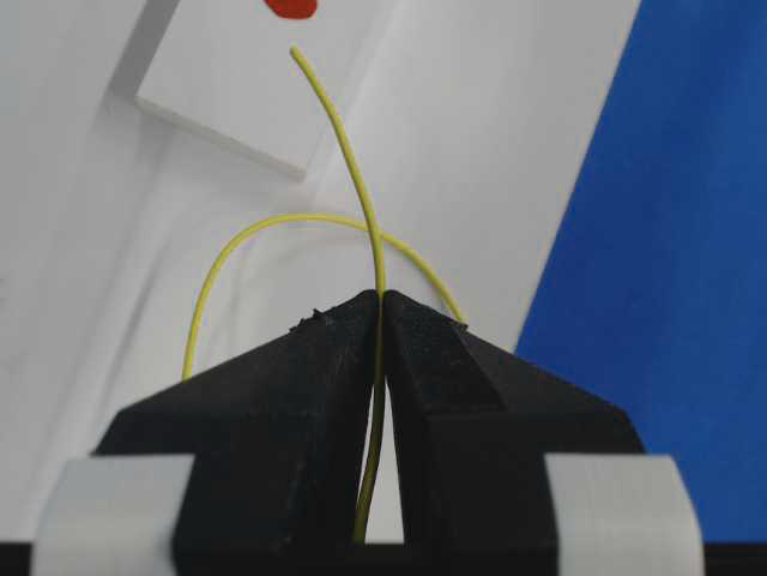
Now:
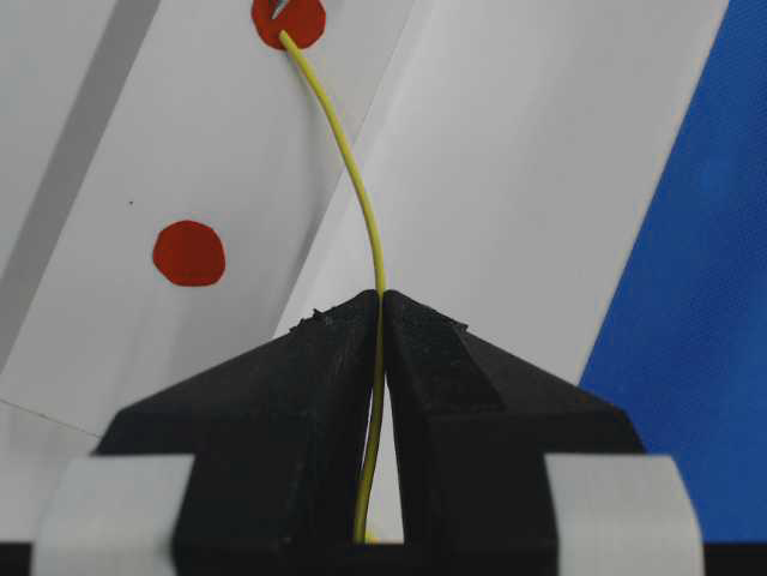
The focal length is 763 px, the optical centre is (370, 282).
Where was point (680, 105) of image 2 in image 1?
out of view
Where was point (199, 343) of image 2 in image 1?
[295, 65]
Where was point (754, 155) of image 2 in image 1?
out of view
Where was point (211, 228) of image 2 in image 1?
out of view
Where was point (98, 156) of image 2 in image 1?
out of view
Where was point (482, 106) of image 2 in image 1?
out of view
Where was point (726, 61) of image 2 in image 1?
out of view
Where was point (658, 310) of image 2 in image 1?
[645, 96]
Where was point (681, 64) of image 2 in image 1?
out of view
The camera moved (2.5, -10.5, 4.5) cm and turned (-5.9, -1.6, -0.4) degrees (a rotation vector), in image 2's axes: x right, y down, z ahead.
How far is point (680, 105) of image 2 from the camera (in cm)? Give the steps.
Same point in image 1: out of view, so can't triangulate
Depth: about 22.1 cm
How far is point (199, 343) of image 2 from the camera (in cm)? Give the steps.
Same point in image 1: (295, 65)
Lens distortion: small
Corrected for the turn = (295, 65) rotated by (5.9, 1.6, 0.4) degrees = (316, -23)
Shift in y = -23 - 343 = -366 px
Pixels from centre = -23 - 282 = -305 px
Depth = (focal length * move down - pixels from centre * move ahead) / shift = (763 * (-10.5) - (-305) * 4.5) / (-366) = (-8011.5 - (-1372.5)) / (-366) = -6639 / (-366) = 18.1 cm
